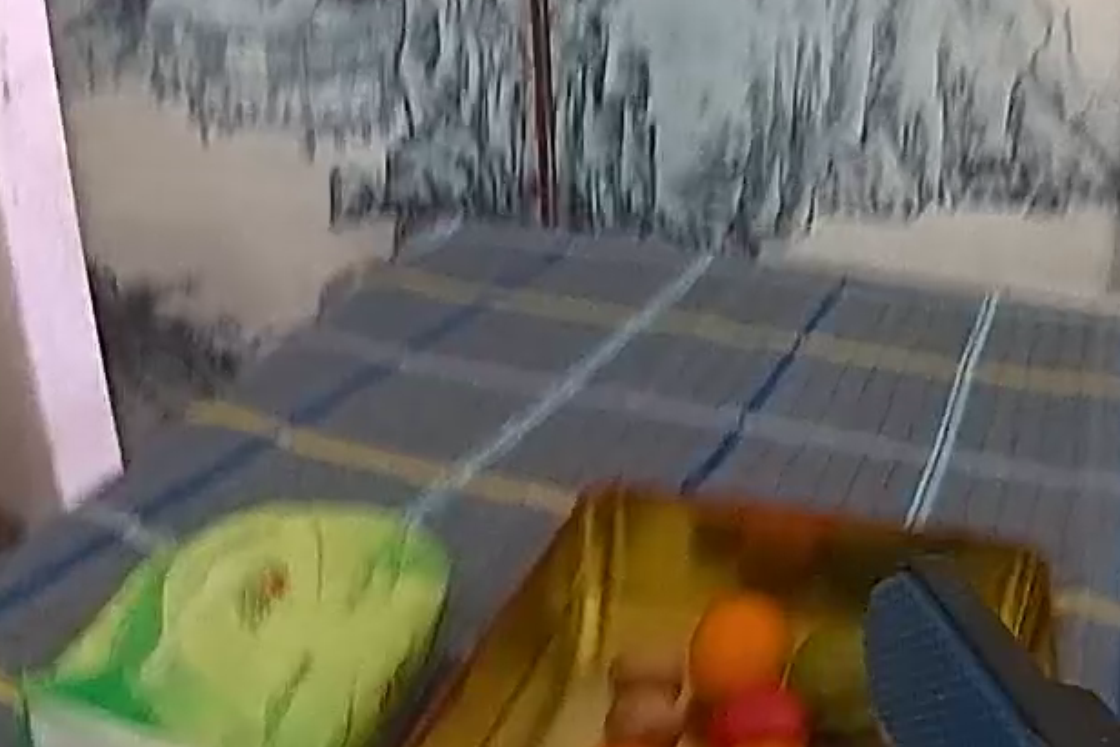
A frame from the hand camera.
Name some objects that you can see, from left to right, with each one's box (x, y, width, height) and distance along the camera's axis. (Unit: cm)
1. orange fruit: [687, 591, 106, 114]; 33.8 cm
2. green fruit: [787, 623, 89, 111]; 32.3 cm

